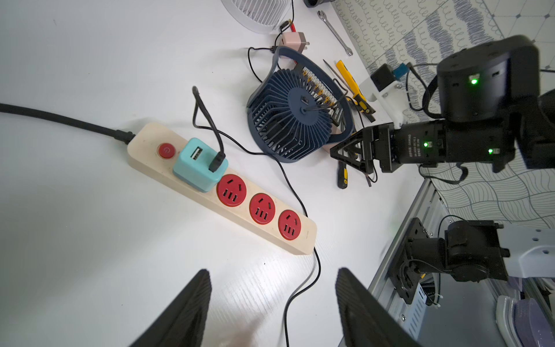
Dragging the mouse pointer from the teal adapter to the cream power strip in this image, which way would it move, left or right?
right
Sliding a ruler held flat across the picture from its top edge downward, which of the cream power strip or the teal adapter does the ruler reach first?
the teal adapter
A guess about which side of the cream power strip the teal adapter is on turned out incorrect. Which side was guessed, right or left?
right
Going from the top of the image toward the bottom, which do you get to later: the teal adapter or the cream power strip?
the cream power strip
